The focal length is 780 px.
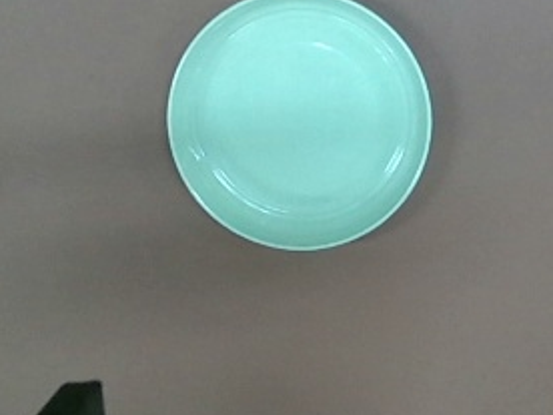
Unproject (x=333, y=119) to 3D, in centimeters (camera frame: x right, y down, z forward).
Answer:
(4.5, -6.9, 59.9)

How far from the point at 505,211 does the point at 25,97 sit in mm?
390

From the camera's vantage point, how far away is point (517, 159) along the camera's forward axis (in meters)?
0.589

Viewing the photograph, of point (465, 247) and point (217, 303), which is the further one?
point (217, 303)

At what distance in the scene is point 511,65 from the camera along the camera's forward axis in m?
0.570

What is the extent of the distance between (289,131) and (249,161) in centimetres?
4.0

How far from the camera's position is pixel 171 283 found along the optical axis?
660 millimetres

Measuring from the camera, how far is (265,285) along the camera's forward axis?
25.51 inches

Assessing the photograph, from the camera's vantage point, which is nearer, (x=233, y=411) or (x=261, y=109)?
(x=261, y=109)

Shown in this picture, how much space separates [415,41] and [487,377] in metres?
0.282

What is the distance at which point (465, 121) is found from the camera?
0.587 metres

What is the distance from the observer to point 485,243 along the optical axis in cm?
61.1

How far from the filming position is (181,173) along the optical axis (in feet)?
1.977

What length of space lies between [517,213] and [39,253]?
0.388m

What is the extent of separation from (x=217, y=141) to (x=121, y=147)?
0.079 meters

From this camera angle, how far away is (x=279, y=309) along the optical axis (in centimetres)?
65.2

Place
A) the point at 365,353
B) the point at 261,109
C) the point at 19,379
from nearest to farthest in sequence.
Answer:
the point at 261,109, the point at 365,353, the point at 19,379

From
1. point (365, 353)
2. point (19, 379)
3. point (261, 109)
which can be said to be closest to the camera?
point (261, 109)

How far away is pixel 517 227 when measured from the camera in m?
0.603

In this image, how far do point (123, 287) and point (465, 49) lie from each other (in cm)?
33.7

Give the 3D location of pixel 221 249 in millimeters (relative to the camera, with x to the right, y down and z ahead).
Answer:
(-42, 32, 645)

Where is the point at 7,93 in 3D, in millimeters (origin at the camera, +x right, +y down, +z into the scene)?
(-210, -92, 638)

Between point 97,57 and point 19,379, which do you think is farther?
point 19,379
